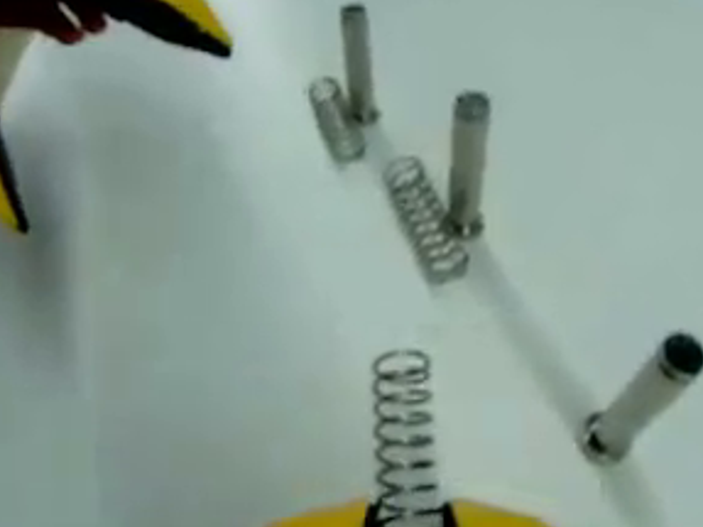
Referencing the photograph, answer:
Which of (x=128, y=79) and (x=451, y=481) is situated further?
(x=128, y=79)

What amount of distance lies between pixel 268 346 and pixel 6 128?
271 millimetres

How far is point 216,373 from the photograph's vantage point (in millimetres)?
167

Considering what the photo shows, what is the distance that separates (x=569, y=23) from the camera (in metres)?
0.294

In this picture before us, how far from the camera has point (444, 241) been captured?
7.35 inches

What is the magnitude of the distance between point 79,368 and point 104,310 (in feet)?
0.086

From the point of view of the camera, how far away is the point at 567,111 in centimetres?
23.4

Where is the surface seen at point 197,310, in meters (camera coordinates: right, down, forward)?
(-0.057, 0.017, 0.183)

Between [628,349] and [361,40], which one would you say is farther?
[361,40]

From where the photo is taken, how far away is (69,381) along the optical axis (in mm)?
169

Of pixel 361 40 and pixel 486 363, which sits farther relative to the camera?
pixel 361 40

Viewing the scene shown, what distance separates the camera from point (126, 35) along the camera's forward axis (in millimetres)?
344

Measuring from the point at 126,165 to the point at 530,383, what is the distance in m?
0.211

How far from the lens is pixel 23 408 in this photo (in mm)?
164

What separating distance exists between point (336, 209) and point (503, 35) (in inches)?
6.79

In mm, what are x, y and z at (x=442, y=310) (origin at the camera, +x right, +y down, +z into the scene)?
(31, 16, 173)

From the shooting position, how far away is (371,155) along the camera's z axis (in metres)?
0.225
